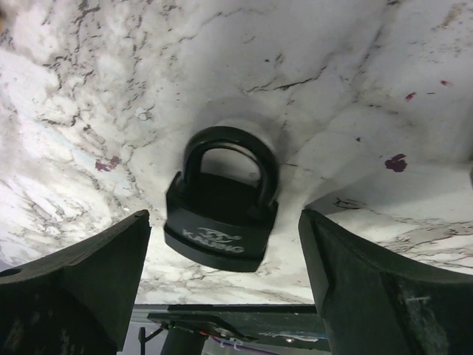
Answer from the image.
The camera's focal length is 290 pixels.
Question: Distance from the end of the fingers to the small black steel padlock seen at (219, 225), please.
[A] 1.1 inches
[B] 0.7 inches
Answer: B

